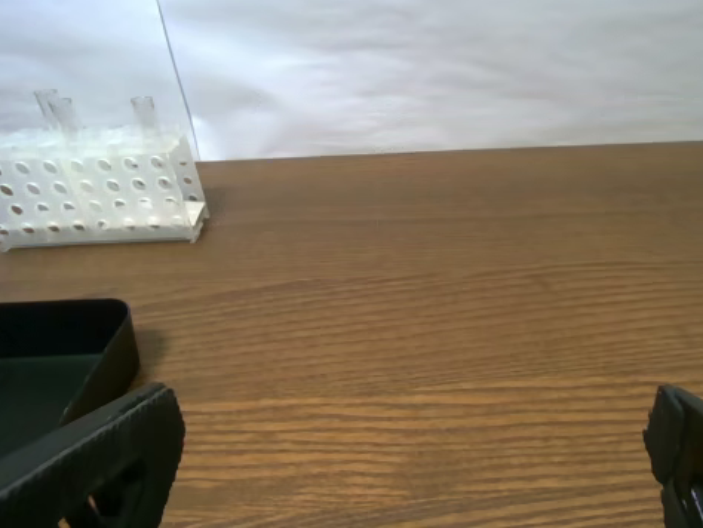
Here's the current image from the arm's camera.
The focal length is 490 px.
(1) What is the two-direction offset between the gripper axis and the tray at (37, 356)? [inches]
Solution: left by 10.2 / down by 5.4
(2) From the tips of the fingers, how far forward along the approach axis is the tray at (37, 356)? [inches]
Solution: 7.2
